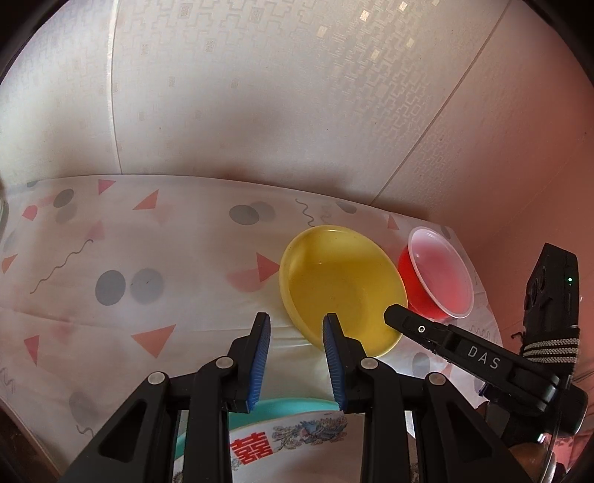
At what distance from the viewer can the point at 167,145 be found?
0.198 metres

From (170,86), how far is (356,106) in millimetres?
199

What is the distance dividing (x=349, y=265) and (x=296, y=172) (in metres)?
0.146

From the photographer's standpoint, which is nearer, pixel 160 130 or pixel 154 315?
pixel 154 315

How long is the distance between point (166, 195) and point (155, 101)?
101 mm

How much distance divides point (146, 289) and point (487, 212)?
2.562 feet

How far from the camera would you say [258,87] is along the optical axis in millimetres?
173

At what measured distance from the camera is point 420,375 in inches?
7.43

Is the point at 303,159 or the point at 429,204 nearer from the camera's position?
the point at 303,159

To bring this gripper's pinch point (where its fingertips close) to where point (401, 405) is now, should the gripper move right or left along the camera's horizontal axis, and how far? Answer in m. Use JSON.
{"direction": "right", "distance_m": 0.032}

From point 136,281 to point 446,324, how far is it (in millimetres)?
342

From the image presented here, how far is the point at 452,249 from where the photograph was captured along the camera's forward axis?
24.3cm

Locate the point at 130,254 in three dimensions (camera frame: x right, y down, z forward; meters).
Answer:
(-0.141, -0.004, 0.158)

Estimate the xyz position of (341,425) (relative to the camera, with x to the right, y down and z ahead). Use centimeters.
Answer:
(2.7, 9.7, 10.5)

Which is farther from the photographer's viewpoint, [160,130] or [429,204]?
[429,204]

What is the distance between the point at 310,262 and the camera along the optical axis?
20.5cm

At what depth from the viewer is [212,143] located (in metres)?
0.215

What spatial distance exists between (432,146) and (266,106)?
255 mm

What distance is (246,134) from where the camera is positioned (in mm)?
218

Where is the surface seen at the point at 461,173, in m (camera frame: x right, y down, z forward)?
(0.323, -0.166, 0.331)

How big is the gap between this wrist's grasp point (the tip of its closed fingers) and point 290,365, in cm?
5.4

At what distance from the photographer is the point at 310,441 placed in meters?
0.099

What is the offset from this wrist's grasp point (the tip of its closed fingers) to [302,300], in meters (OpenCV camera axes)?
(0.006, 0.001, 0.062)

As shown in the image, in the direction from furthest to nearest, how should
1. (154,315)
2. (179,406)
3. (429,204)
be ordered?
(429,204)
(154,315)
(179,406)

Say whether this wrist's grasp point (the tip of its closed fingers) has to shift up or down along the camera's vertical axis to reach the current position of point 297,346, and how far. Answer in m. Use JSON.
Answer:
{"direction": "down", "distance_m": 0.034}

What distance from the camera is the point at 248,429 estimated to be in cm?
9.0

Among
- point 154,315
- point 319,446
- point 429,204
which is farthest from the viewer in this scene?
point 429,204
